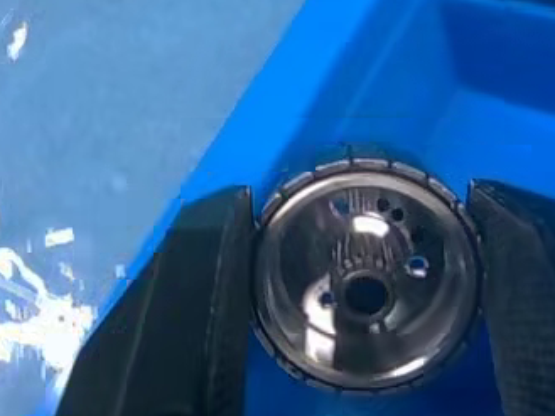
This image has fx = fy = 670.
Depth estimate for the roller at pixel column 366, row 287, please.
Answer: 9.5 cm
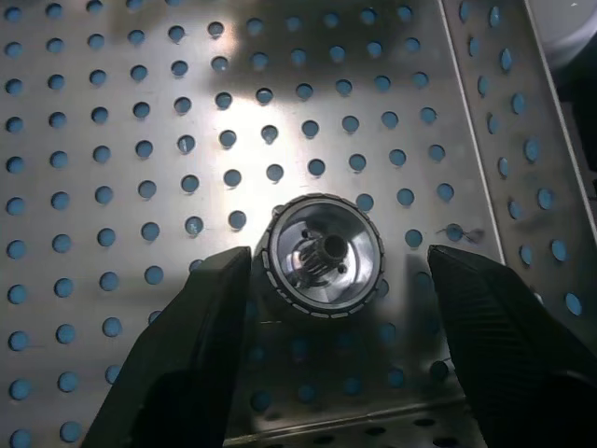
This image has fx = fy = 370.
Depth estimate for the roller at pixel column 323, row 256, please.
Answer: 9.7 cm
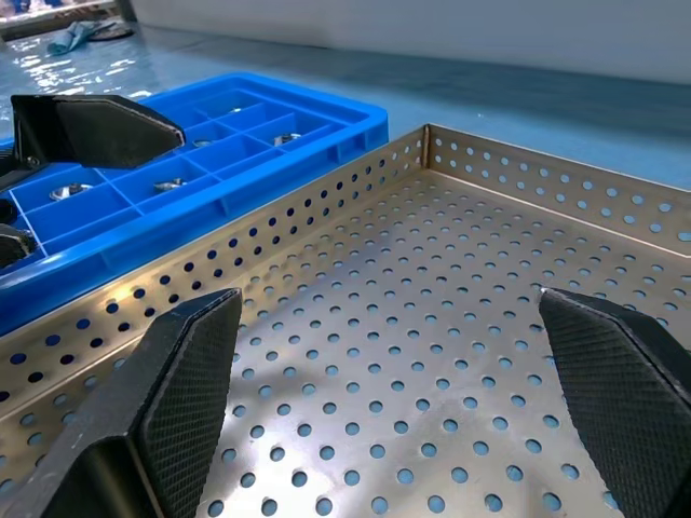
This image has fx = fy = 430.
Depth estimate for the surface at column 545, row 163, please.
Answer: 27.9 cm
